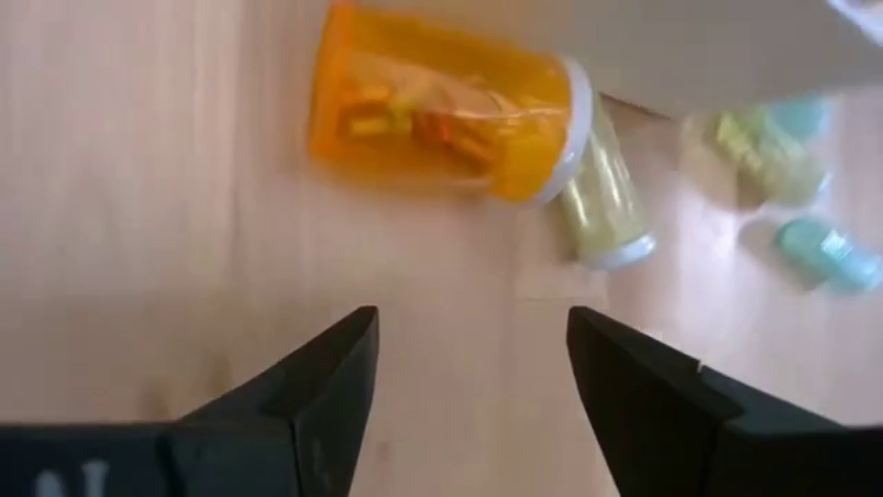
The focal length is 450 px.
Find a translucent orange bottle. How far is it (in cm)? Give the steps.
Pixel: (451, 109)
Endpoints: (315, 82), (584, 144)
Size in the image = √((584 - 315)² + (144 - 82)²) = 276 px
Actual size ≈ 7.7 cm
Distance from the camera = focal length × actual size / size in the image = 450 × 7.7 / 276 = 12.6 cm
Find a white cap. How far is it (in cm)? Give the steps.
Pixel: (604, 261)
Endpoints: (588, 266), (656, 243)
Size in the image = √((656 - 588)² + (266 - 243)²) = 72 px
Actual size ≈ 2.5 cm
Distance from the camera = focal length × actual size / size in the image = 450 × 2.5 / 72 = 15.6 cm
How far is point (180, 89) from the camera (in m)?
0.11
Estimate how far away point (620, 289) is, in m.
0.19
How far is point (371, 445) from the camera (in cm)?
13.6
